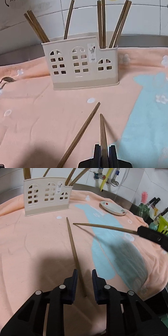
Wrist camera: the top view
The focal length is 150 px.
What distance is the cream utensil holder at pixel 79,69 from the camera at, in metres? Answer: ~0.39 m
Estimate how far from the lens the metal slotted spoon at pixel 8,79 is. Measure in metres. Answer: ~0.52 m
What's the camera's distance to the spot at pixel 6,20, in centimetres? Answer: ~51 cm
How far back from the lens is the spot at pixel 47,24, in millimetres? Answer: ~508 mm
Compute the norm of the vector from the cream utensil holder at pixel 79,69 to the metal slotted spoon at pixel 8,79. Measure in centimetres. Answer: ~31 cm
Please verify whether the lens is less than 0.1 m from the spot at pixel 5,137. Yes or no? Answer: no
